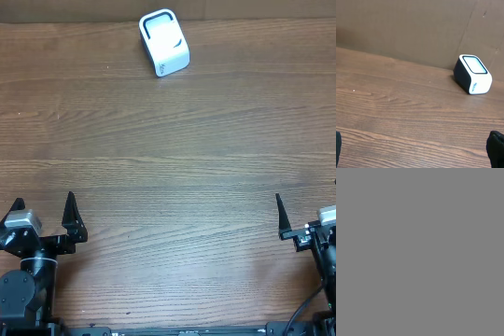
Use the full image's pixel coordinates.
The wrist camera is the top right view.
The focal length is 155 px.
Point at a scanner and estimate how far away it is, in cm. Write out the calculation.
Location: (473, 73)
Edges: (458, 60), (487, 91)
Span in pixels = sqrt((487 - 458)^2 + (91 - 60)^2) = 42 px
True span ≈ 14.0 cm
Depth = focal length * true span / span in pixels = 155 * 14.0 / 42 = 51.7 cm
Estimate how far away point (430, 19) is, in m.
0.55
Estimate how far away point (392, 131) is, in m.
0.31
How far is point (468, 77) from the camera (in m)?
0.48
